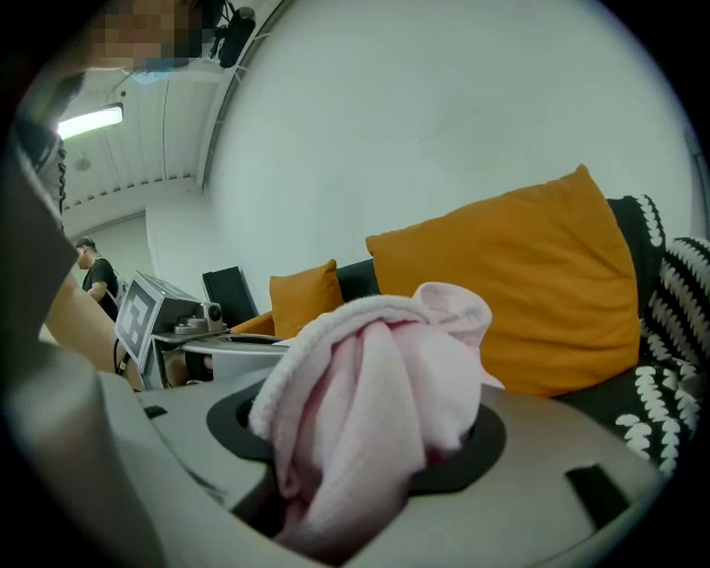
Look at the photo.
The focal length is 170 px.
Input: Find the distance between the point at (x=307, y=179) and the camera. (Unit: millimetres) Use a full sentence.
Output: The point at (x=307, y=179) appears at a camera distance of 652 millimetres.
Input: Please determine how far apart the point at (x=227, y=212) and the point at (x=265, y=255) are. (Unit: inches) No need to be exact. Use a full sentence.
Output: The distance of the point at (x=227, y=212) from the point at (x=265, y=255) is about 39 inches.
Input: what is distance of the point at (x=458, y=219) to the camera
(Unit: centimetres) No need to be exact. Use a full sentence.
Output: From where the picture was taken, the point at (x=458, y=219) is about 22 centimetres away.
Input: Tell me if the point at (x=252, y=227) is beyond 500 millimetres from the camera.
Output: Yes.
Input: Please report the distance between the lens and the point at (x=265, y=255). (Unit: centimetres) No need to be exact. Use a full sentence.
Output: The camera sees the point at (x=265, y=255) at a depth of 109 centimetres.
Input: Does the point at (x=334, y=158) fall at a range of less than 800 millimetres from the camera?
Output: Yes.
